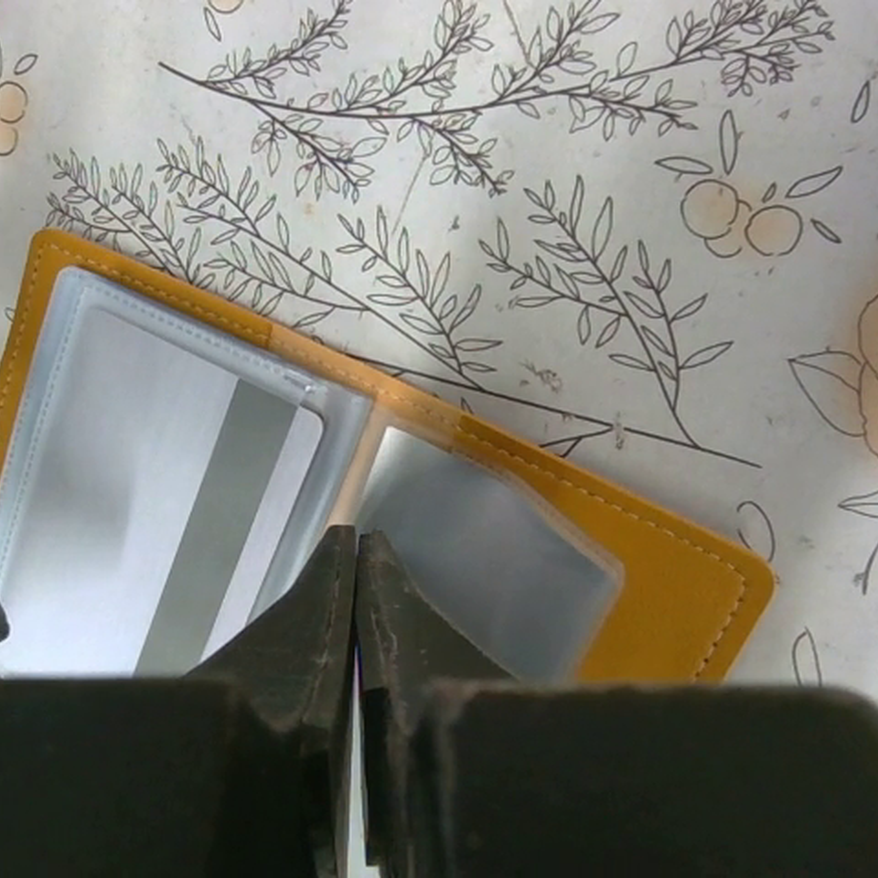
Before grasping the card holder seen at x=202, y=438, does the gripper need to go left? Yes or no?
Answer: yes
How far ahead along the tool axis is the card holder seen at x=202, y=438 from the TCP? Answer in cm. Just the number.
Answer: 2
